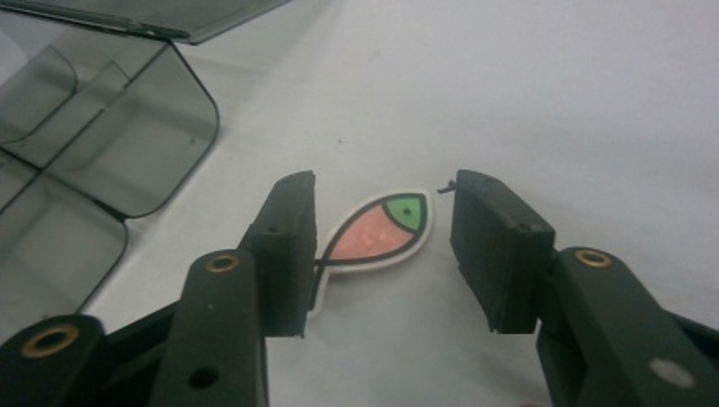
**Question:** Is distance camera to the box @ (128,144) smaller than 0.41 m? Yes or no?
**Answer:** yes

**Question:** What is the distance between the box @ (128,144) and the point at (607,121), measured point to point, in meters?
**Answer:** 0.205 m

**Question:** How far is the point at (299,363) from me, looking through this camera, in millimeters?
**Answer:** 109 mm

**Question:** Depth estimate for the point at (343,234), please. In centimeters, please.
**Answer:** 12.7 cm

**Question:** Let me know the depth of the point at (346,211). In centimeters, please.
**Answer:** 13.3 cm

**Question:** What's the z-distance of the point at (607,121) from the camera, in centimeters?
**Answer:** 12.8 cm

